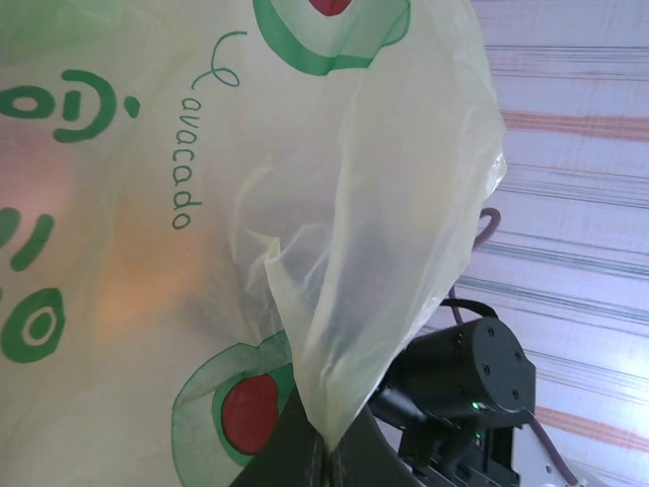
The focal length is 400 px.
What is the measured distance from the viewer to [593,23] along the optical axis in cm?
61.6

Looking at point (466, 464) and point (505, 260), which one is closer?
point (466, 464)

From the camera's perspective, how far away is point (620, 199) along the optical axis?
0.644 metres

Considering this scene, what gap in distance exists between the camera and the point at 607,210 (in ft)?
2.142

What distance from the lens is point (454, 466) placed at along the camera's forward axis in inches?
10.98

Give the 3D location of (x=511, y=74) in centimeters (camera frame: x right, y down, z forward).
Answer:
(32.7, -28.4, 66.9)

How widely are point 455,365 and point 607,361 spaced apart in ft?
2.063

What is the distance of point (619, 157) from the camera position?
0.635 metres

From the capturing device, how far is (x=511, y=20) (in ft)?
2.147

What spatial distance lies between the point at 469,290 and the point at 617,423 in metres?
0.342

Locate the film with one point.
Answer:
[334,254]

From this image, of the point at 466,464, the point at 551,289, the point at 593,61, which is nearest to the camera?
the point at 466,464

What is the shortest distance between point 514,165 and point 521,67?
164 mm

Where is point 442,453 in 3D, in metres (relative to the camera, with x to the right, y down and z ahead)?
(0.087, 0.151, 0.279)

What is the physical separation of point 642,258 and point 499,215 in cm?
23.0

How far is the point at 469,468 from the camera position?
28.7cm

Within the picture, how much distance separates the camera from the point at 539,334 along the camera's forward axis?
725 millimetres

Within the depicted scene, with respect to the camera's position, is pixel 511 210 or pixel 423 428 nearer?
pixel 423 428
